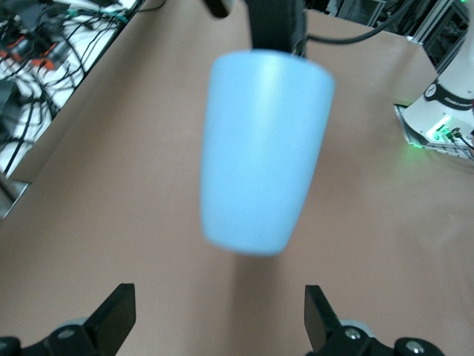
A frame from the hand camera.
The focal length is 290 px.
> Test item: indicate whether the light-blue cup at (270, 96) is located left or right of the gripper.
right
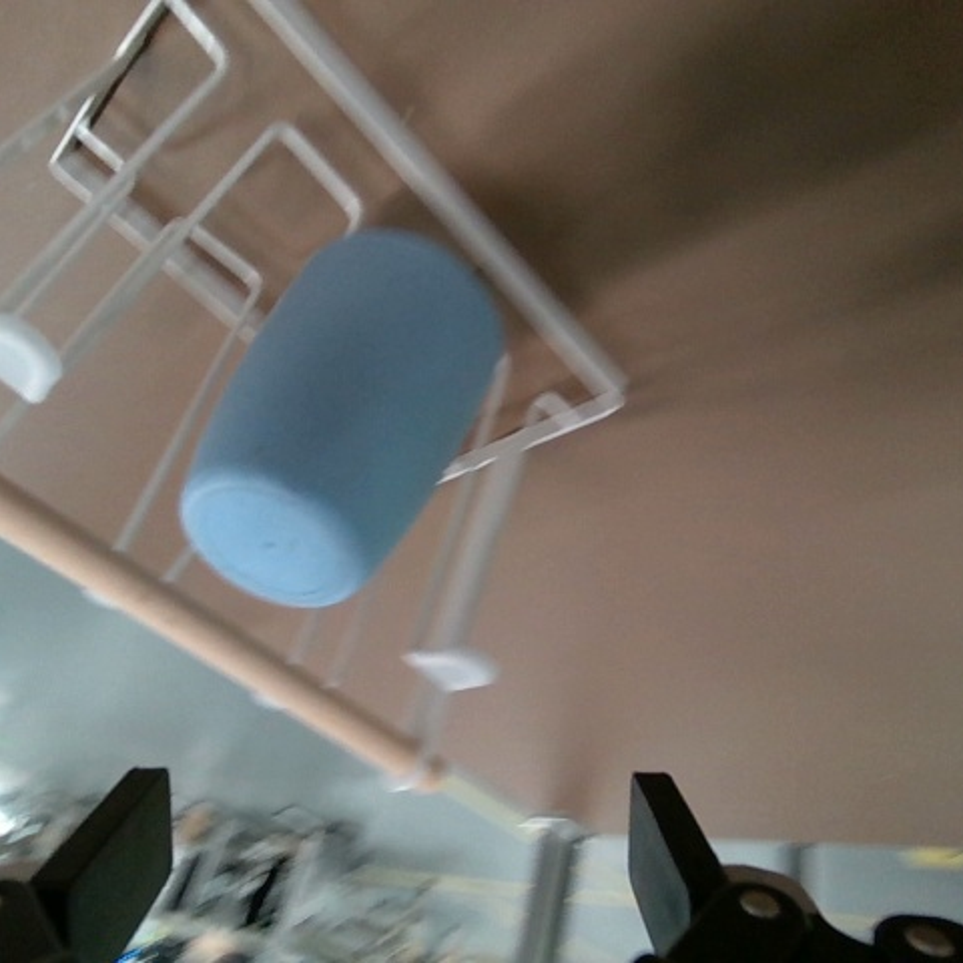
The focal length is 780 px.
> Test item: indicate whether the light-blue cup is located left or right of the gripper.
left
